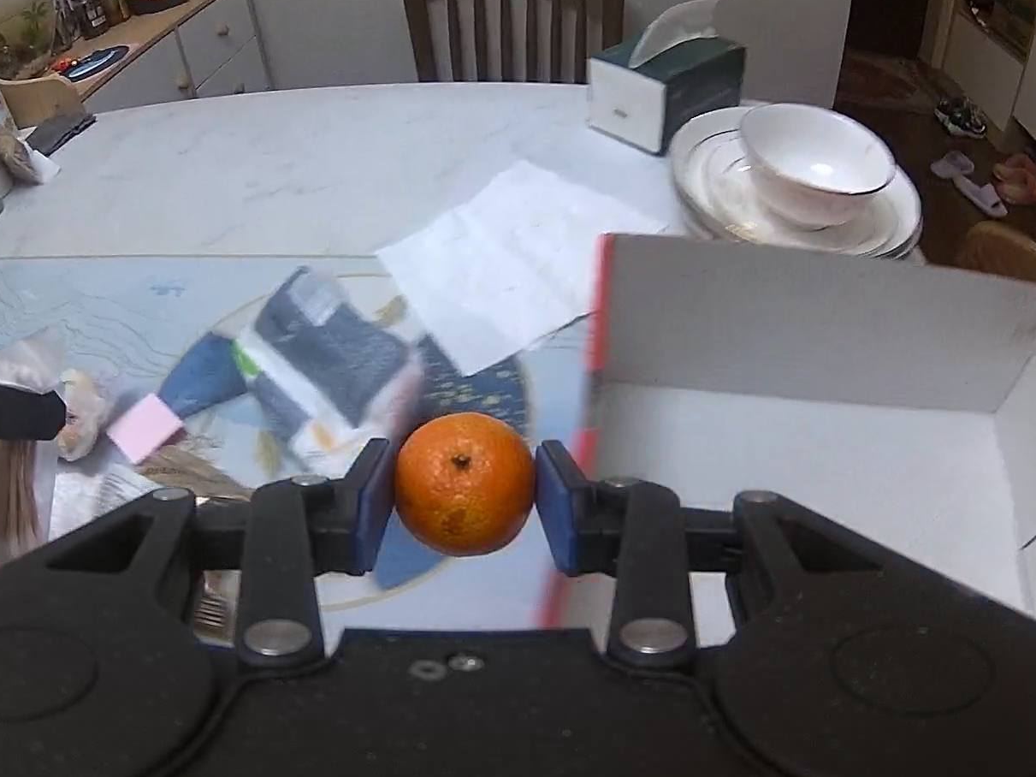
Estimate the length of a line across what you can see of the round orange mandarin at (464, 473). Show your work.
Real span ≈ 3.2 cm
Endpoints: (464, 412), (464, 556)
Span in the image = 556 - 412 = 144 px
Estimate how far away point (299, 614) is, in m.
0.061
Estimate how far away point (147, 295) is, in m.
0.468
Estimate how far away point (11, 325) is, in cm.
46.0
